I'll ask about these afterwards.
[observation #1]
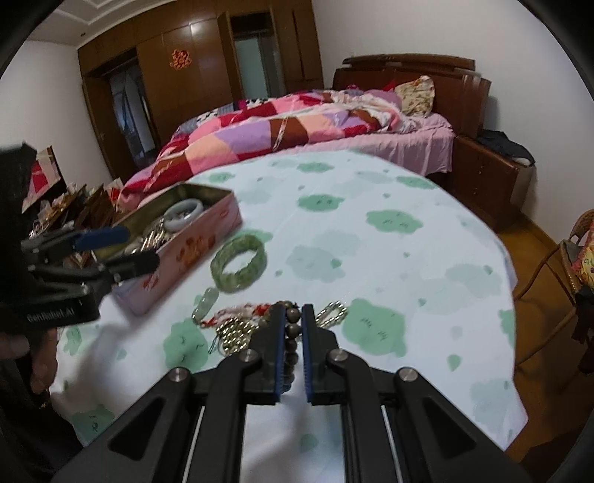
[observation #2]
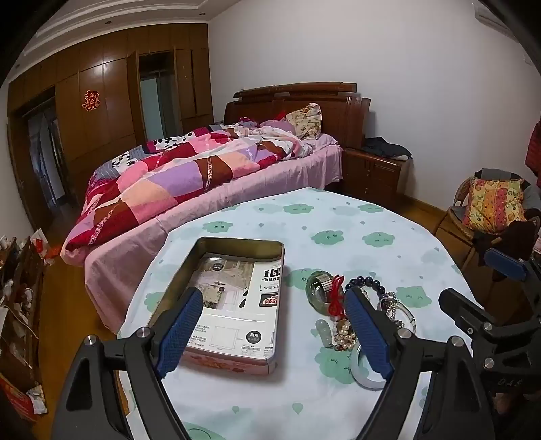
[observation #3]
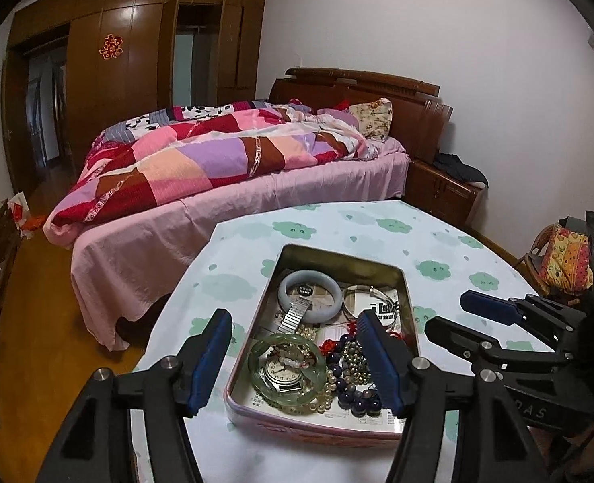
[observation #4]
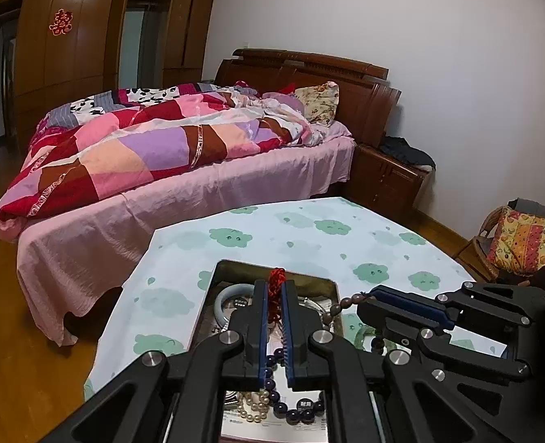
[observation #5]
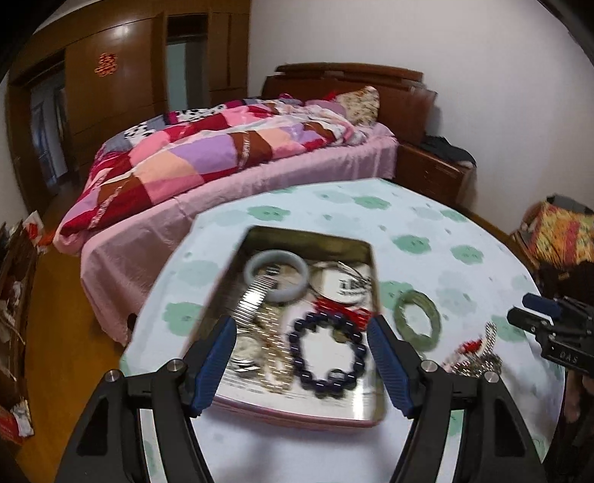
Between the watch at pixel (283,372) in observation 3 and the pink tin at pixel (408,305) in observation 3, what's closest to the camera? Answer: the watch
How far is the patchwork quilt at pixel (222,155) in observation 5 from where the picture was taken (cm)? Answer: 83.8 cm
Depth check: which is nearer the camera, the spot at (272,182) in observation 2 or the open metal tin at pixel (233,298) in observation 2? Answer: the open metal tin at pixel (233,298) in observation 2
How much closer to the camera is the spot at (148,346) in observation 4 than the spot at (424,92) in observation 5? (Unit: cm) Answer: 107.9 cm
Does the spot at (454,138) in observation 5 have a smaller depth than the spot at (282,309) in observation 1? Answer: no
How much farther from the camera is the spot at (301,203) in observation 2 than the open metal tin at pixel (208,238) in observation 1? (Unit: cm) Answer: 23.5 cm
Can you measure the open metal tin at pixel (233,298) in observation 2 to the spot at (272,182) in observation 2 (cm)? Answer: 96.4 cm
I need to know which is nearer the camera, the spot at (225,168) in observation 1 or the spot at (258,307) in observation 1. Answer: the spot at (258,307) in observation 1
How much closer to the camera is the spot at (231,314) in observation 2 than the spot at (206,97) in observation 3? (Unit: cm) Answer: 251.2 cm
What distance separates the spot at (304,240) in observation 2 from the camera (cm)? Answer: 40.2 cm
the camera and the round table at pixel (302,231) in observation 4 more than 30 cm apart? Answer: yes
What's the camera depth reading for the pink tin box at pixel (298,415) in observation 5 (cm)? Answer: 11.6 cm
